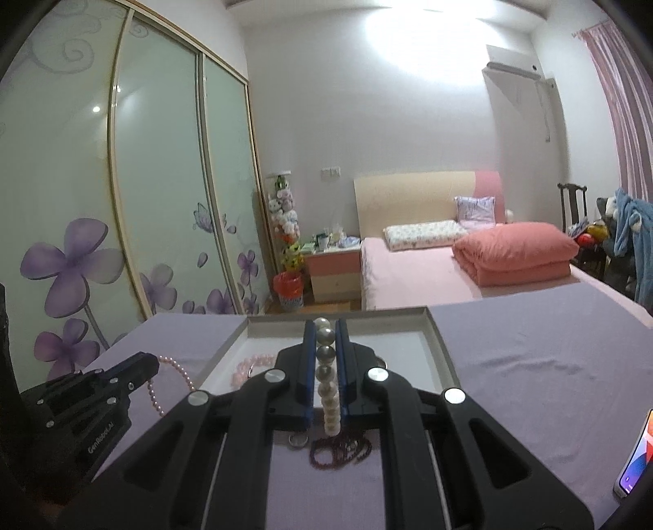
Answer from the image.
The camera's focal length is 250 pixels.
Under 0.9m from the camera, the spot at pixel (322, 285)? Write 1 for yes and 0 for no. Answer: 0
Depth-wise, the spot at pixel (421, 373) or the spot at pixel (516, 119): which comes first? Answer: The spot at pixel (421, 373)
What distance is the spot at pixel (193, 305) from the camera at? (in meters) Answer: 1.27m
Based on this photo, what's the distance between the spot at pixel (322, 285) and the spot at pixel (421, 373)? (in meters) Answer: 1.88m
